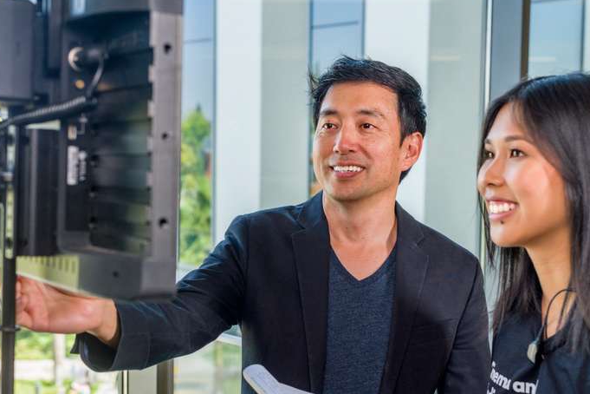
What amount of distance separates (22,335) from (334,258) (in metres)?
2.23

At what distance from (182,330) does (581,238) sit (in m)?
0.80

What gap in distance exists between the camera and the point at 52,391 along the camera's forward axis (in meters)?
3.48

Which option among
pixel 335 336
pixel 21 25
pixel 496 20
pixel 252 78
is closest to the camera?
pixel 21 25

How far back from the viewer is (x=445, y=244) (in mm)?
1843

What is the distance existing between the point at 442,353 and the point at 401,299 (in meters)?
0.14

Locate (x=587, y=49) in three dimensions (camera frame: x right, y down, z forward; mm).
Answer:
(891, -447, 2475)

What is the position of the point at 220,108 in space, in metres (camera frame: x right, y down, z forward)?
(-0.30, -0.36, 3.26)

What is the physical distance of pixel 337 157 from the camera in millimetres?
1769

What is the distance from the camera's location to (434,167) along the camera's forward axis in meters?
2.81

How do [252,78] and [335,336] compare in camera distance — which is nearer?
[335,336]

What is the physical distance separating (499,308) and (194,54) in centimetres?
215

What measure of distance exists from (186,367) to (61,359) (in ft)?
2.31

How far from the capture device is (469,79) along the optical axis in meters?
2.66

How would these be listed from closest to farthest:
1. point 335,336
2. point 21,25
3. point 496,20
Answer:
point 21,25
point 335,336
point 496,20

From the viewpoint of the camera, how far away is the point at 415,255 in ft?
5.83

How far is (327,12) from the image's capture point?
3.07 m

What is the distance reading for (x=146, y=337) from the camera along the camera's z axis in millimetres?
1475

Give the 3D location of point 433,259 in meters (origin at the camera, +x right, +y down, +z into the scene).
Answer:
(0.31, 0.14, 1.80)

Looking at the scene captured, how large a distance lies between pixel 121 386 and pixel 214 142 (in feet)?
3.39

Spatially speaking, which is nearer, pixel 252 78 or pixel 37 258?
pixel 37 258

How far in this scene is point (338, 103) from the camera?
182cm

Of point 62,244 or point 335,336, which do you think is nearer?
point 62,244
